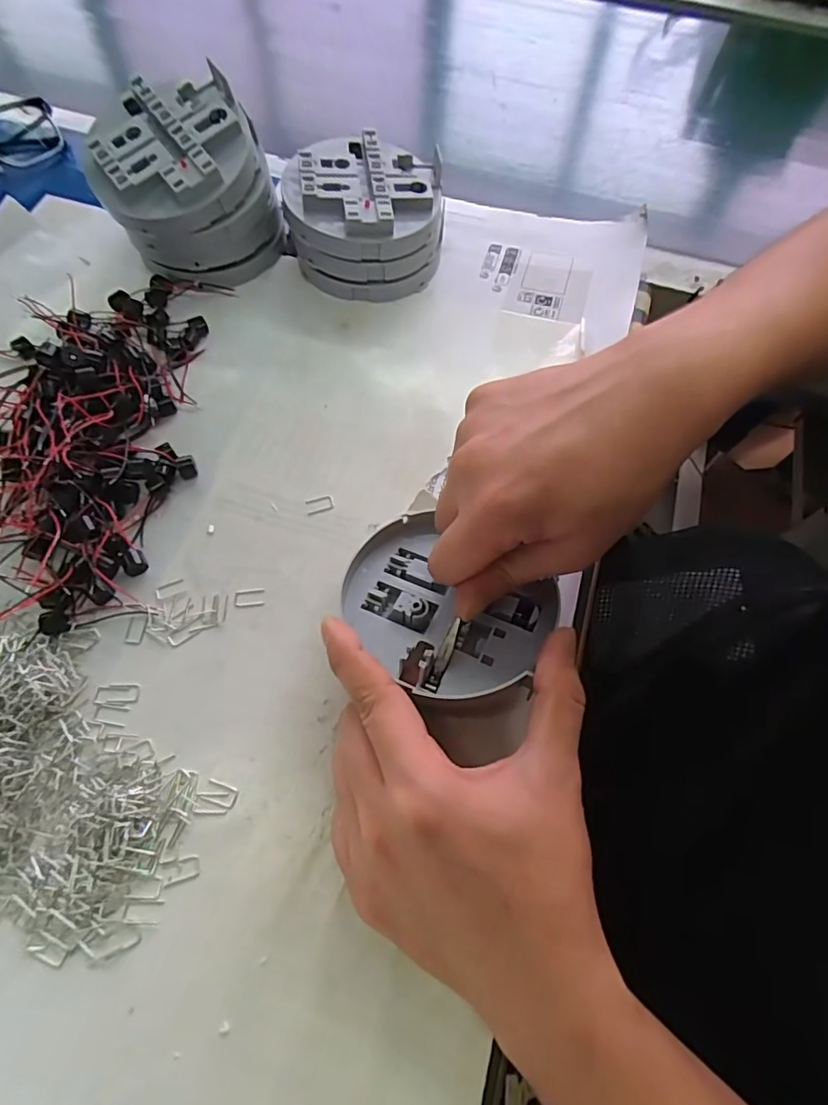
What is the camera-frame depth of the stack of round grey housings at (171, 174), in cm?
35.3
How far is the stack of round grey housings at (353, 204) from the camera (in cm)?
36.9
